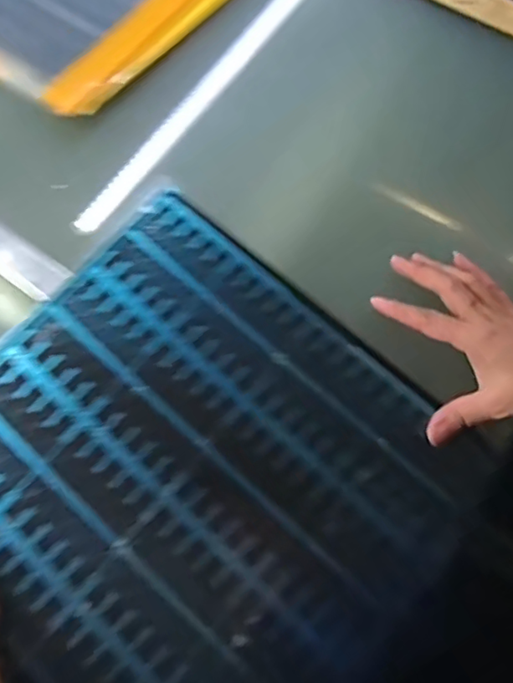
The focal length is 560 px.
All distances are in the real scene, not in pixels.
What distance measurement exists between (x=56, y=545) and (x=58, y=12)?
18.91 inches

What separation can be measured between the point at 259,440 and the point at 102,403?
12.4 cm

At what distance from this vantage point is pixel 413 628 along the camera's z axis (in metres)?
0.43

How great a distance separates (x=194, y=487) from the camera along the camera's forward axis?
0.42m

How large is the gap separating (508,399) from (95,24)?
489mm

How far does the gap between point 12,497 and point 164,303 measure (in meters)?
0.18

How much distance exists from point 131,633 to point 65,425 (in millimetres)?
150

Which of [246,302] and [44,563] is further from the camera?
[246,302]

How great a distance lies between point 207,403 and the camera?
1.439 ft

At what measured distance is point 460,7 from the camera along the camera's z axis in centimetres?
56.2

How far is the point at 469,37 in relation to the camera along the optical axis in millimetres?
576

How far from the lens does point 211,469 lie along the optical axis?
428mm

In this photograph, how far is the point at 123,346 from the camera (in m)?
0.44

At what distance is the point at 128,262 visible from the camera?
45.7 centimetres

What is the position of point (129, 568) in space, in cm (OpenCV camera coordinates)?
(-9.2, 15.8, 40.9)

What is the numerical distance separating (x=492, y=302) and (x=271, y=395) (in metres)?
0.19

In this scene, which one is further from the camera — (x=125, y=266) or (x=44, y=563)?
(x=125, y=266)

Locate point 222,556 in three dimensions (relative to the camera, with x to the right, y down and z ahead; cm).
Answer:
(-2.7, 15.1, 41.5)

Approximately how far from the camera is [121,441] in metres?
0.42

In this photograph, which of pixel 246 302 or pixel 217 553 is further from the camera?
pixel 246 302

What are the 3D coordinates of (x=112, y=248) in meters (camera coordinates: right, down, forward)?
(-0.122, -0.079, 0.457)
